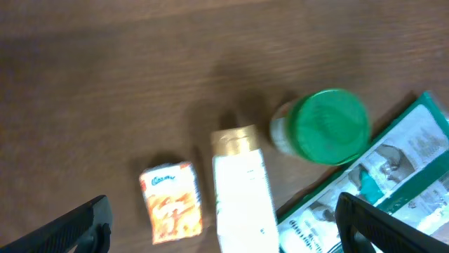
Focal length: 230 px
[request] Could you tell me how far to the left or right the pale green packet is from the fingers in cm? Round it.
[reply] right by 20 centimeters
[request] With 30 centimeters more along my pointing direction, would I still be short of the pale green packet? Answer yes or no.
[reply] no
